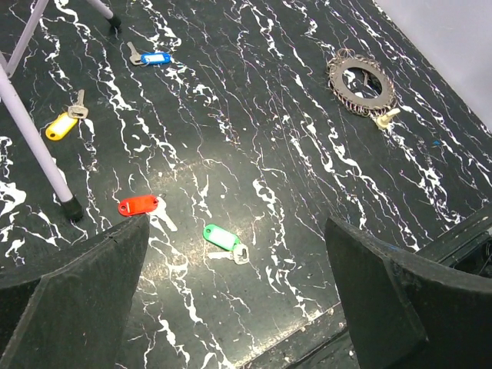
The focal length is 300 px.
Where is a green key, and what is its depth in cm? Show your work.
Position in the image: (214, 234)
Edges: (204, 229), (235, 245)
Size in the image = √((235 - 204)² + (245 - 229)²) = 35 px
Real size ≈ 4.6 cm
Distance from the camera = focal length × real size / size in the image = 300 × 4.6 / 35 = 39.4 cm
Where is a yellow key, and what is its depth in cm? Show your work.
Position in the image: (64, 123)
Edges: (49, 138), (70, 117)
Size in the image = √((70 - 49)² + (138 - 117)²) = 30 px
Real size ≈ 4.0 cm
Distance from the camera = focal length × real size / size in the image = 300 × 4.0 / 30 = 40.0 cm
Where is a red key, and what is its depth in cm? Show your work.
Position in the image: (131, 207)
Edges: (118, 209), (157, 201)
Size in the image = √((157 - 118)² + (209 - 201)²) = 40 px
Real size ≈ 4.9 cm
Distance from the camera = focal length × real size / size in the image = 300 × 4.9 / 40 = 36.8 cm
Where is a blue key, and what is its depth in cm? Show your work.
Position in the image: (154, 58)
Edges: (141, 58), (170, 58)
Size in the image = 170 - 141 = 29 px
Real size ≈ 4.8 cm
Distance from the camera = focal length × real size / size in the image = 300 × 4.8 / 29 = 49.7 cm
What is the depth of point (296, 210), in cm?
44.2
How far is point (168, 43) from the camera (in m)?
0.525
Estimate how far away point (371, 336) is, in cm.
9.8
